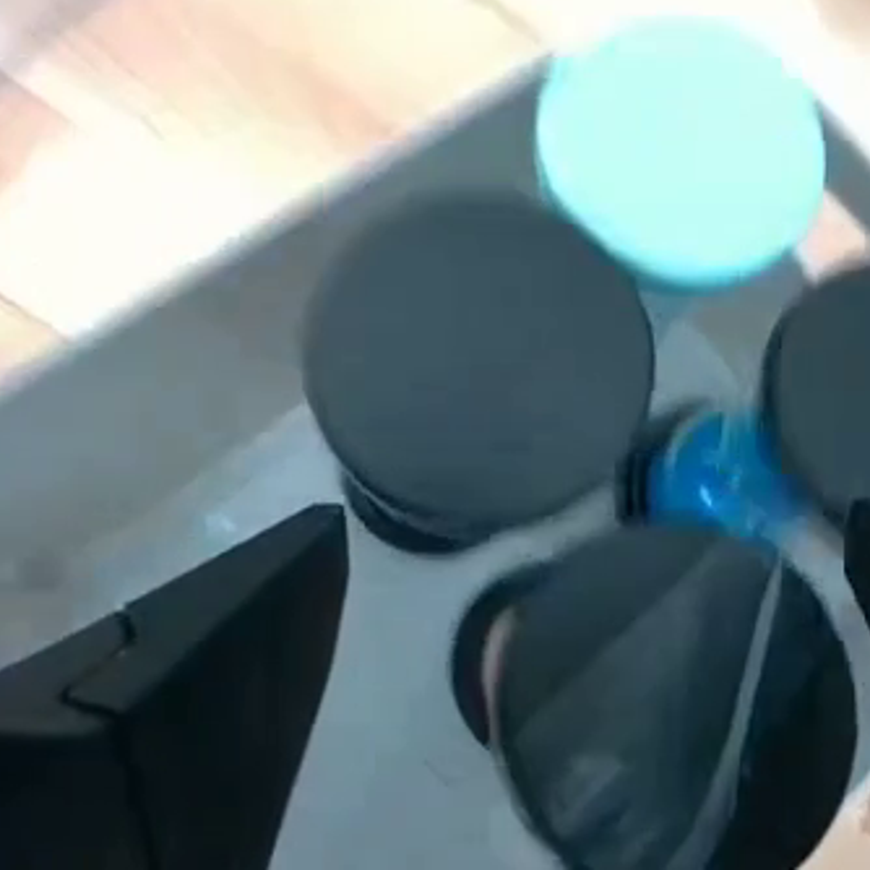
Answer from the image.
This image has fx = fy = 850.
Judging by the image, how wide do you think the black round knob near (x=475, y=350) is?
Approximately 4.6 cm.
